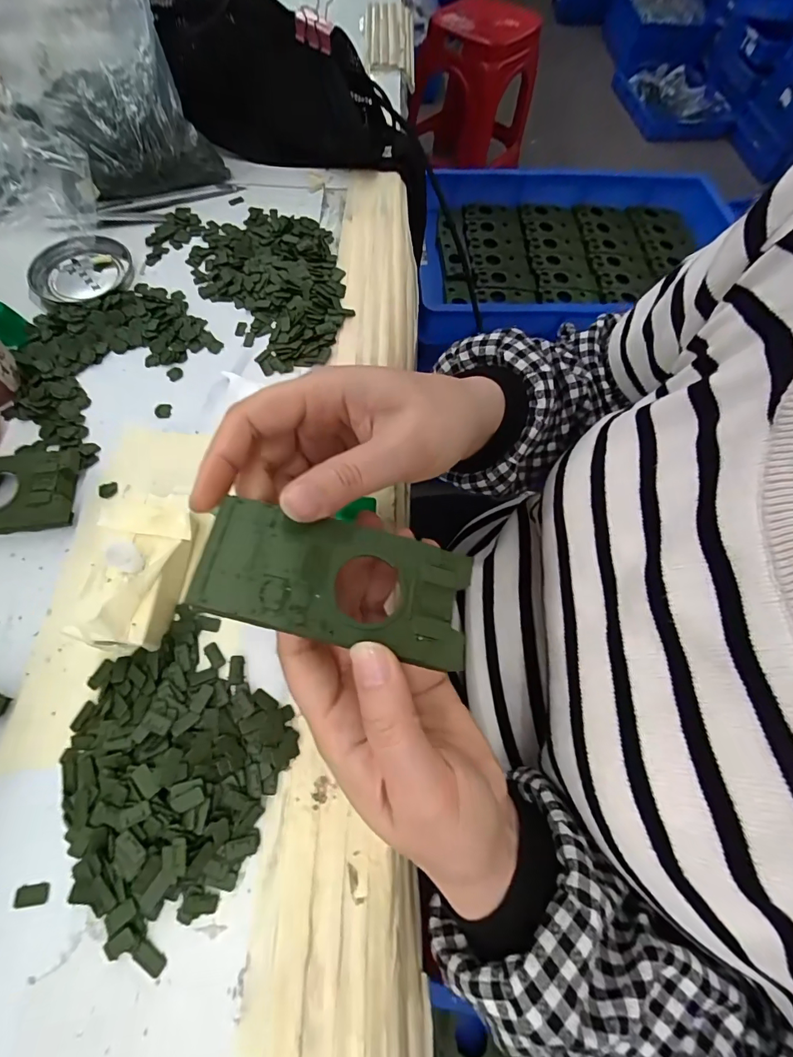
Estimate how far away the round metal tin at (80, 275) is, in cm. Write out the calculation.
Opposite edges: (27, 283), (132, 257)
Actual size ≈ 8.9 cm
Size in the image = √((132 − 27)² + (283 − 257)²) = 108 px
Focal length ≈ 440 px
Depth = focal length × actual size / size in the image = 440 × 8.9 / 108 = 36.3 cm
